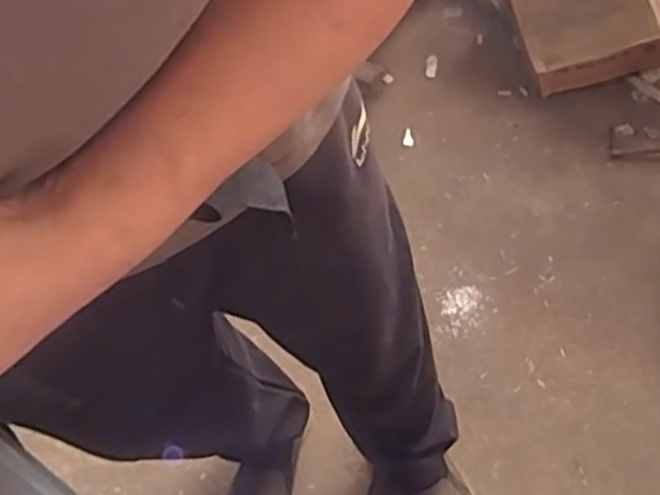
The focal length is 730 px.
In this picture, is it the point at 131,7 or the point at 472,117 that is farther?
the point at 472,117

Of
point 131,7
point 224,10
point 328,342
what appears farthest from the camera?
point 328,342

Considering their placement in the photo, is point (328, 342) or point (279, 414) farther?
point (279, 414)

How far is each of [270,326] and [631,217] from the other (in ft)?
3.24

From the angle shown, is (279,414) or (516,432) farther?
(516,432)

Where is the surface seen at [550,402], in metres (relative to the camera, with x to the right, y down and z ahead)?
(0.393, 0.273, 1.265)

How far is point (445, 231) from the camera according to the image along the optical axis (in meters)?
1.47

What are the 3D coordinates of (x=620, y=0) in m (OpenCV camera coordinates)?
(0.663, -0.564, 1.543)

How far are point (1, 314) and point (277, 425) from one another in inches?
33.95

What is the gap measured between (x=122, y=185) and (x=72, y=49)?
0.05 meters

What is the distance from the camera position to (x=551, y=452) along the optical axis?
4.011 ft

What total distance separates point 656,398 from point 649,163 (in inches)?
20.38

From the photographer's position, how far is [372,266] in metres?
0.65

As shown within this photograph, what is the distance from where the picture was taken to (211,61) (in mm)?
294

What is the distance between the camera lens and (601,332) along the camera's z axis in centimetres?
131.3

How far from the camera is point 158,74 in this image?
0.29 meters

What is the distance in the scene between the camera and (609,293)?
4.408ft

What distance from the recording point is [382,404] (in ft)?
2.79

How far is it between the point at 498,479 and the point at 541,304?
0.33 metres

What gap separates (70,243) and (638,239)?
1.33 meters

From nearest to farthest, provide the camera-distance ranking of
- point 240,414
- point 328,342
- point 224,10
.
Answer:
point 224,10, point 328,342, point 240,414

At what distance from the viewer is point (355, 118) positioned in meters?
0.56

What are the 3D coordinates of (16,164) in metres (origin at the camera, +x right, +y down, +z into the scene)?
(-0.115, -0.032, 0.293)
